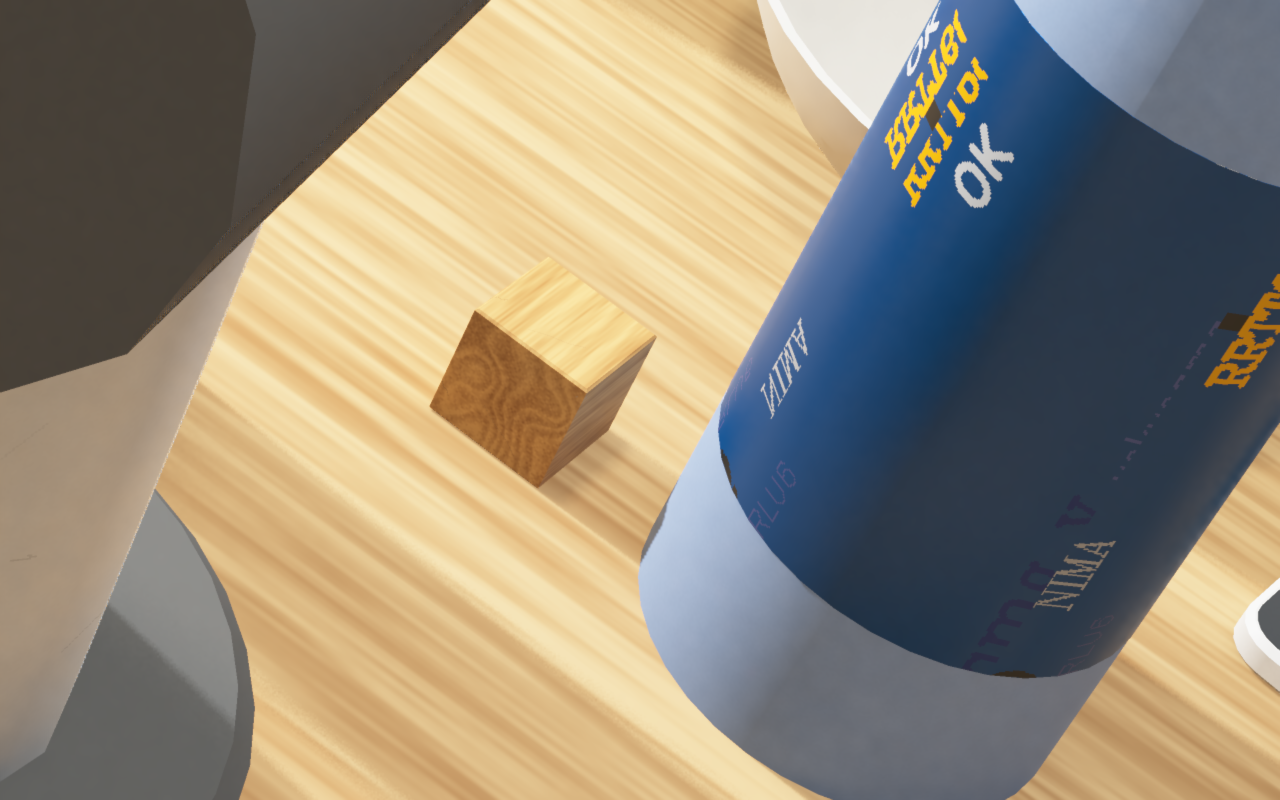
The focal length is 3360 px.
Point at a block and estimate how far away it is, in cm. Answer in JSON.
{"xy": [542, 371], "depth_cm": 63.6}
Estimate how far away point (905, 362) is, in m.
0.566
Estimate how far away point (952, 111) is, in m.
0.550
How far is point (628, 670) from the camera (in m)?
0.622
